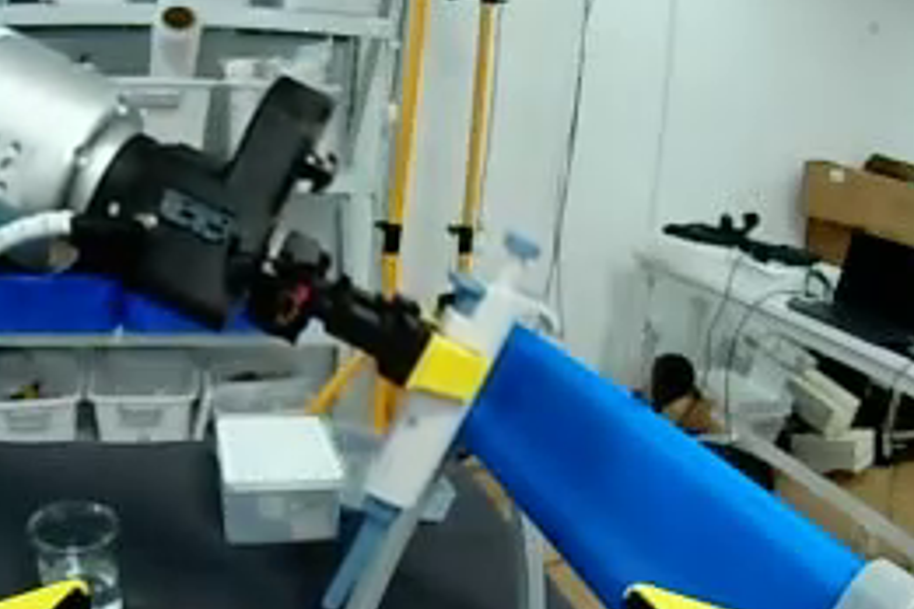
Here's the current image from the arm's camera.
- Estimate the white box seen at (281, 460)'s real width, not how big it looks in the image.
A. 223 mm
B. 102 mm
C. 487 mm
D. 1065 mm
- B. 102 mm
